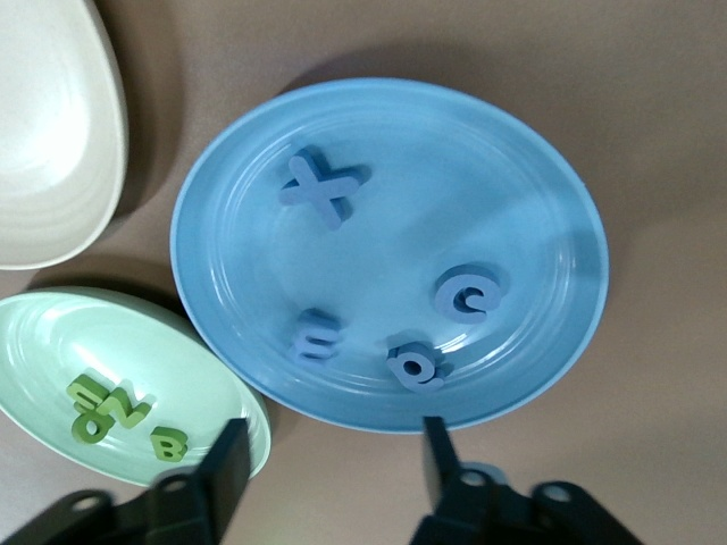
Input: Real dimensions only: which is smaller, the plate located at <433, 284> or the green letter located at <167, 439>?
Output: The green letter.
Input: To land on the plate located at <433, 284>, should the green letter move up or down on screen?
Output: Up.
Input: Tell me whether the plate located at <433, 284> is left or right of the green letter in the image.
Output: Right.
Input: To reach where the plate located at <433, 284> sits, must the green letter move closer to the camera or farther from the camera?
Output: Closer.
